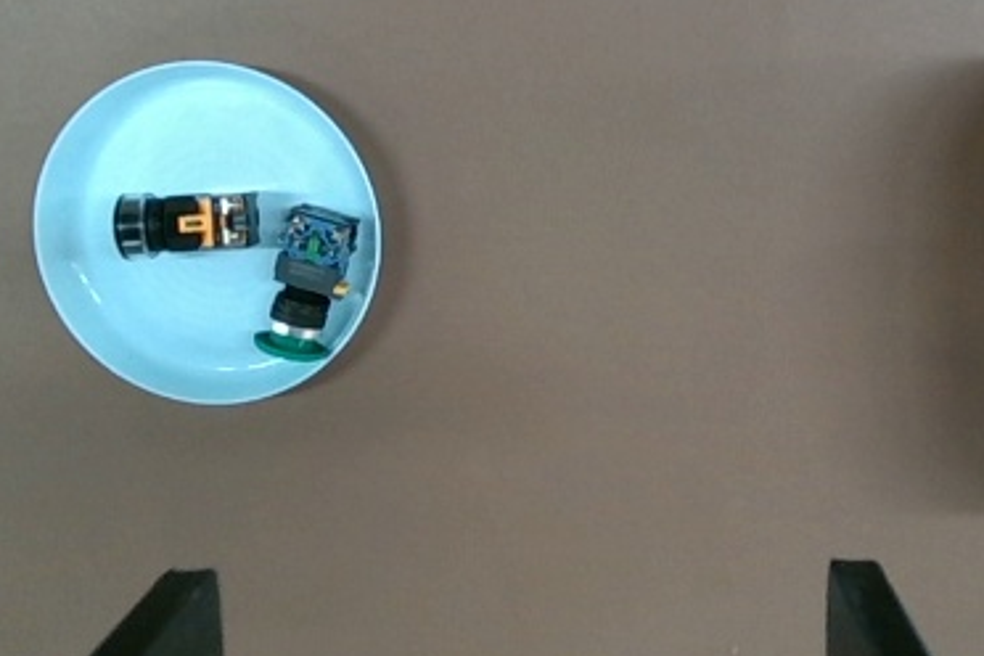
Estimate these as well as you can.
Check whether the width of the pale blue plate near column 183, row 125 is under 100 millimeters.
no
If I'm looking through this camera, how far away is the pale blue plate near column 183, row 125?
0.547 meters
